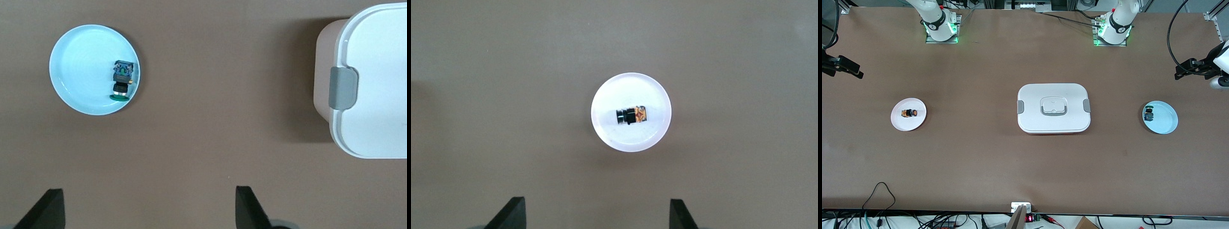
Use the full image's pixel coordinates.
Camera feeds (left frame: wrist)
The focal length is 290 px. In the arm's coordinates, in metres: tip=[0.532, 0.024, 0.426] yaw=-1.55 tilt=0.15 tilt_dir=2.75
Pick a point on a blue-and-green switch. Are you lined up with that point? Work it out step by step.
Blue-and-green switch: pixel (123, 79)
Spot straight below the gripper: (177, 64)
Gap right in the image: about -0.108 m
Gap up in the image: about -0.025 m
Image right, in the arm's axes = (cos(yaw), sin(yaw)) = (cos(-1.55), sin(-1.55)) = (0.021, -1.000)
Image up, in the arm's axes = (-sin(yaw), cos(yaw)) = (1.000, 0.021)
Move = gap right * image right + gap up * image up = -0.108 * (0.021, -1.000) + (-0.025) * (1.000, 0.021) = (-0.027, 0.107) m
New position = tip + move = (0.532, 0.024) + (-0.027, 0.107) = (0.505, 0.131) m
Length of the move = sqrt((-0.027)^2 + 0.107^2) = 0.110 m
Lined up (within 0.02 m)? 0.110 >= 0.02, so no
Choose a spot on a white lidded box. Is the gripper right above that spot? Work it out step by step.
White lidded box: pixel (377, 88)
Spot straight below the gripper: (177, 64)
Gap right in the image: about 0.311 m
Gap up in the image: about -0.016 m
Image right, in the arm's axes = (cos(yaw), sin(yaw)) = (cos(-1.55), sin(-1.55)) = (0.021, -1.000)
Image up, in the arm's axes = (-sin(yaw), cos(yaw)) = (1.000, 0.021)
Move = gap right * image right + gap up * image up = 0.311 * (0.021, -1.000) + (-0.016) * (1.000, 0.021) = (-0.009, -0.311) m
New position = tip + move = (0.532, 0.024) + (-0.009, -0.311) = (0.523, -0.287) m
Length of the move = sqrt((-0.009)^2 + (-0.311)^2) = 0.311 m
Lined up (within 0.02 m)? 0.311 >= 0.02, so no
